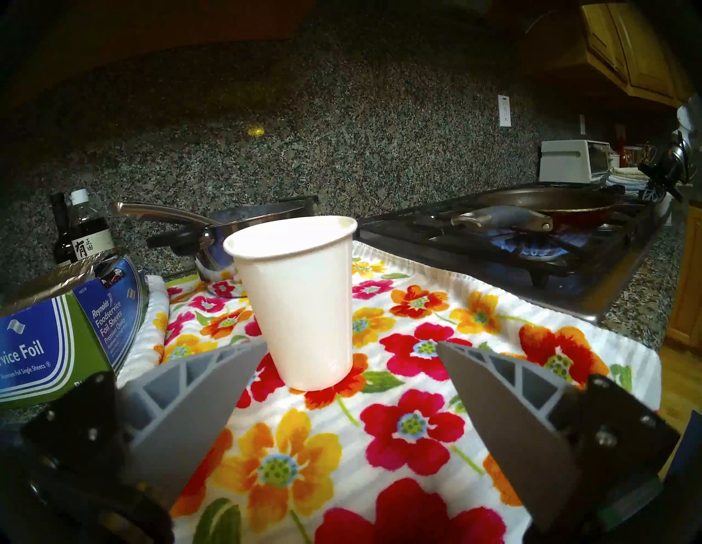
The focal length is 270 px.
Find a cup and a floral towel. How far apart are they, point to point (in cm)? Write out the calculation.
Cup: at (293, 263), depth ≈ 13.5 cm
Floral towel: at (374, 458), depth ≈ 12.9 cm
Gap in the image plane ≈ 10.8 cm
Depth gap = 13.5 − 12.9 = 0.6 cm
Distance = √(gap in the image plane² + depth gap²) = √(10.8² + 0.6²) = 10.8 cm
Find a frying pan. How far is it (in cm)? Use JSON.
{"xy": [535, 212], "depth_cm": 28.9}
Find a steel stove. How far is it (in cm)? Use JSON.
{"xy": [574, 272], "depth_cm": 23.2}
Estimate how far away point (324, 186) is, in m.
0.637
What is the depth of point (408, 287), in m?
0.312
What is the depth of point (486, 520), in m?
0.089
